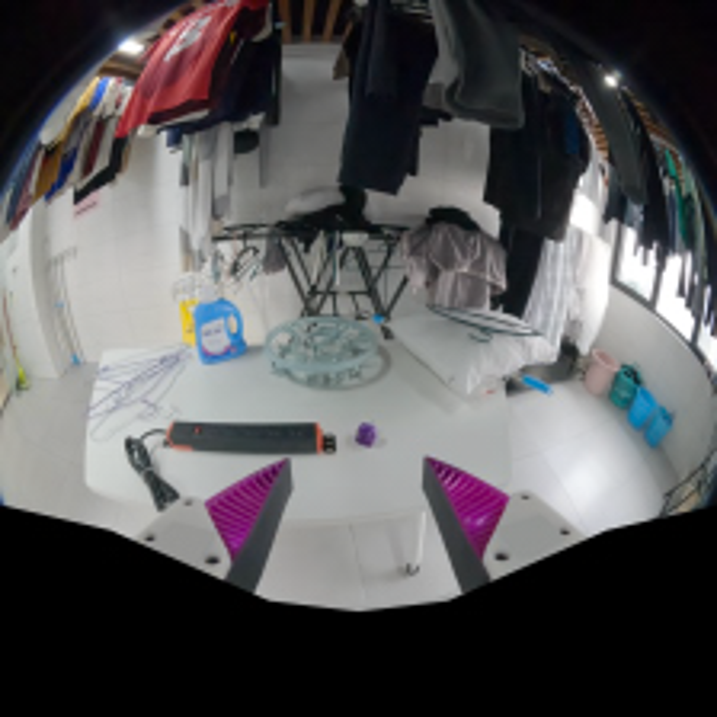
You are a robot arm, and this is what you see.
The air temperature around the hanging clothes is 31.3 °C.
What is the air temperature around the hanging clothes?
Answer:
31.3 °C
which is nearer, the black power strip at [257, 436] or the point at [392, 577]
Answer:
black power strip at [257, 436]
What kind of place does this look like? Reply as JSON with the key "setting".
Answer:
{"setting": "laundry or clothes-drying room"}
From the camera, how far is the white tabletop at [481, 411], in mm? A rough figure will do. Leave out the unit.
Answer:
660
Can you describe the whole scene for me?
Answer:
Lots of clothes hang overhead and around a bright room with pale walls and a tiled floor. In front is a table holding a dark strip with orange ends and a coiled cable, a jug, a round rack with clips, some hangers and a small purple object. Two gripper fingers with purple ribbed insides reach in from the bottom, and a few buckets sit by the wall on the right.
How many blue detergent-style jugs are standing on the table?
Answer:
One
